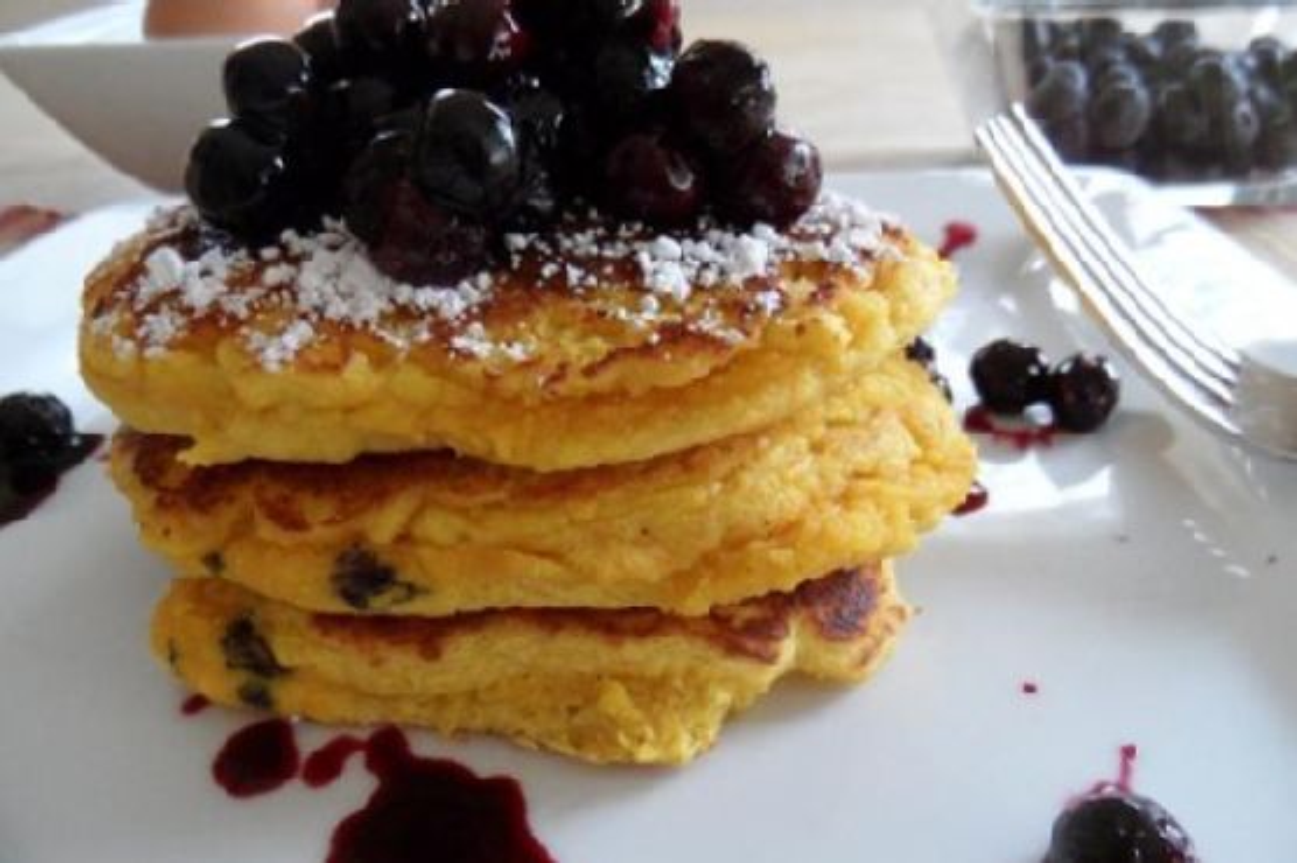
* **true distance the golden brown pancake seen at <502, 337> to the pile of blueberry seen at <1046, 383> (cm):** 9.7
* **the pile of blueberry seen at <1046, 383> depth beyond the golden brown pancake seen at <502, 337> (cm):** 7.0
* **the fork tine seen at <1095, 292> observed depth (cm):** 32.1
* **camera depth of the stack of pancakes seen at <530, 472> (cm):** 24.0
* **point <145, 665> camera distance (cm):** 25.7
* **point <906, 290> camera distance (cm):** 25.3
